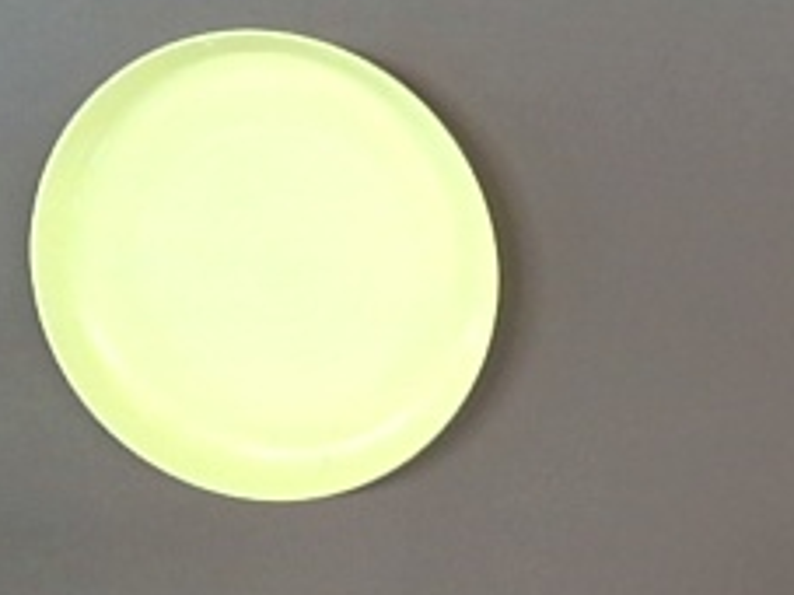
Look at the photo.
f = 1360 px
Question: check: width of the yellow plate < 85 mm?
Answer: No.

